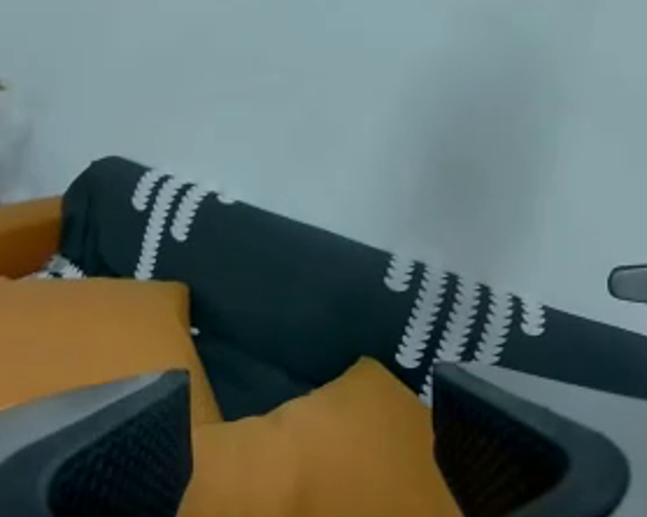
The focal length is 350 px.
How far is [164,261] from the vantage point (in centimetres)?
70.6

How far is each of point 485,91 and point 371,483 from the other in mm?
585

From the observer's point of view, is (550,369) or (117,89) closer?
(550,369)

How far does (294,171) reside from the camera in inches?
26.15

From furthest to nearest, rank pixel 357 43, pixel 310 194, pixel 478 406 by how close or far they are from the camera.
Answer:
pixel 310 194 → pixel 357 43 → pixel 478 406

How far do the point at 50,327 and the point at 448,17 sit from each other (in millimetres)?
799

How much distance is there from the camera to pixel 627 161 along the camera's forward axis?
487 mm

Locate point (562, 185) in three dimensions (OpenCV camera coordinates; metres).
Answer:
(0.417, -0.116, 0.537)

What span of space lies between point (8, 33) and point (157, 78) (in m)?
0.738

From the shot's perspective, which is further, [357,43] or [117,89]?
[117,89]

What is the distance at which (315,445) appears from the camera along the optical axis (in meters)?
0.341

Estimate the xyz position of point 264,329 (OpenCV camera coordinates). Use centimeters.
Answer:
(-11.3, 13.8, 67.5)

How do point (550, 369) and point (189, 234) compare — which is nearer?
point (550, 369)

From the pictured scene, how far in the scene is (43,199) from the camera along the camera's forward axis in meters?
0.681

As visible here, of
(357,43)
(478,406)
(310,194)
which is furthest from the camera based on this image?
(310,194)

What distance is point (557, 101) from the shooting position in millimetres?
493

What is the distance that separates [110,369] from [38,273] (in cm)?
45.1

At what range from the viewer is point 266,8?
572mm

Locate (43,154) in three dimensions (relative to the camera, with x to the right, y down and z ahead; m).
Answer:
(-0.833, -0.280, 0.845)

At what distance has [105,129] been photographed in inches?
29.80

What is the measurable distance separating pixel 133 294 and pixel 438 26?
700 mm

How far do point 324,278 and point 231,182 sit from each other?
0.921ft

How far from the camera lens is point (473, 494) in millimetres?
77
